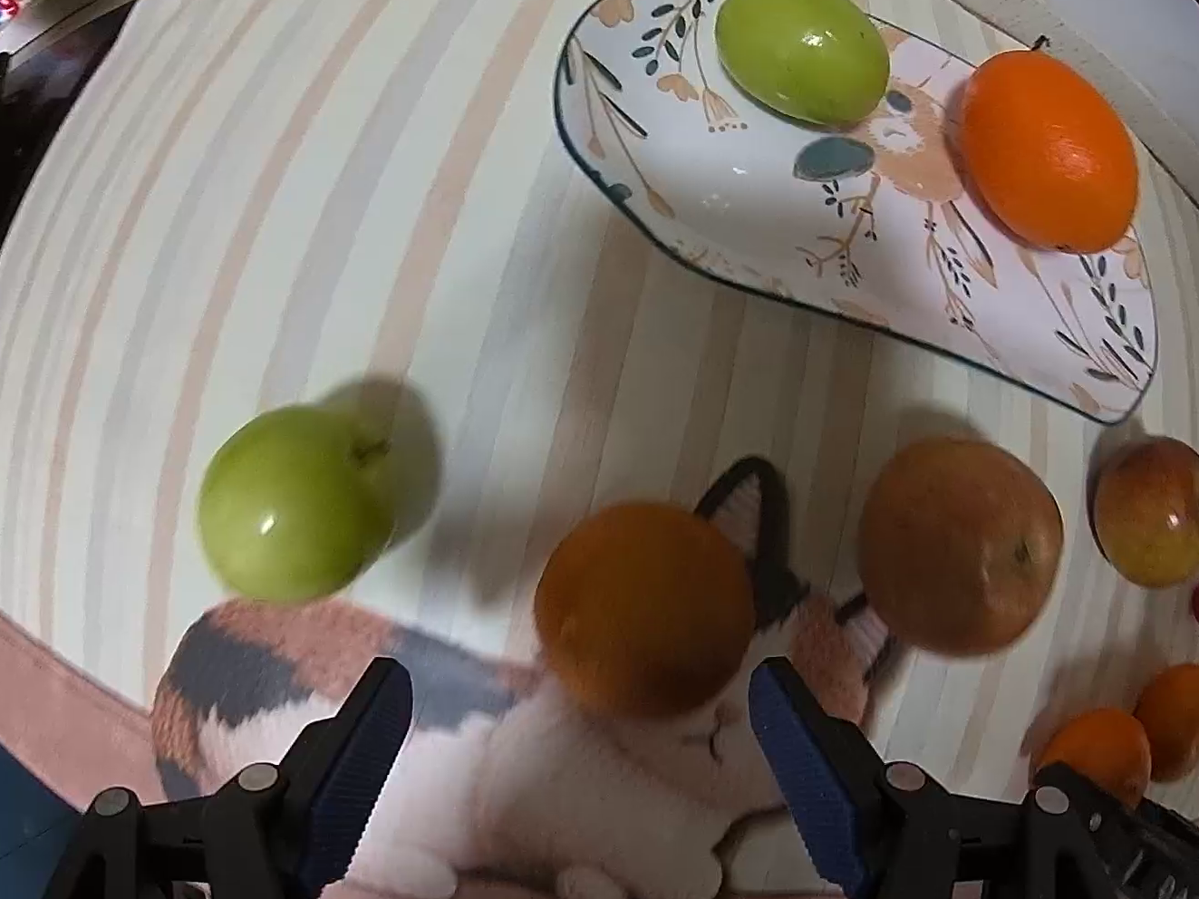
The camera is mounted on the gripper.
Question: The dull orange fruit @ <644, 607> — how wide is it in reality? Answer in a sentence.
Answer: The physical width of the dull orange fruit @ <644, 607> comes out to 50 mm.

